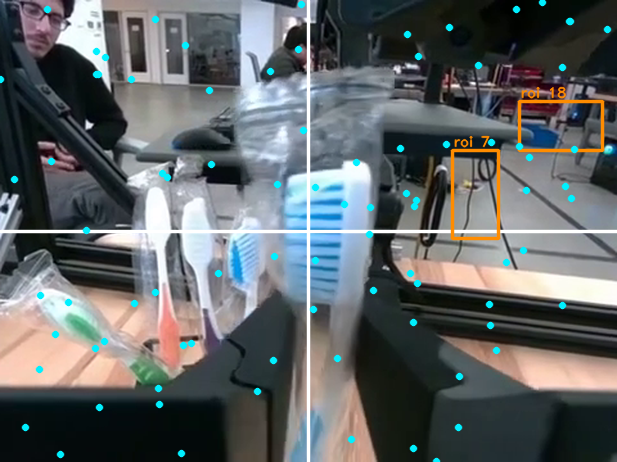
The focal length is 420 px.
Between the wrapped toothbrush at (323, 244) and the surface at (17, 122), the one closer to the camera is the wrapped toothbrush at (323, 244).
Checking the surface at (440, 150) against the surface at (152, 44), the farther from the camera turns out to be the surface at (152, 44).
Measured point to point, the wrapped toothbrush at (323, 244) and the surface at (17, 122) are 45.0 centimetres apart.
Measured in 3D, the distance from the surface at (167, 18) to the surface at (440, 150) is 433.6 centimetres.
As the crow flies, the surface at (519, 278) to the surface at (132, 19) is 478.0 centimetres.
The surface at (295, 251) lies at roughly 9.5 centimetres from the camera.
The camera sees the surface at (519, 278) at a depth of 57.5 centimetres.
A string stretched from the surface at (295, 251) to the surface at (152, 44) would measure 493.6 centimetres.
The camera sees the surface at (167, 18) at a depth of 424.9 centimetres.
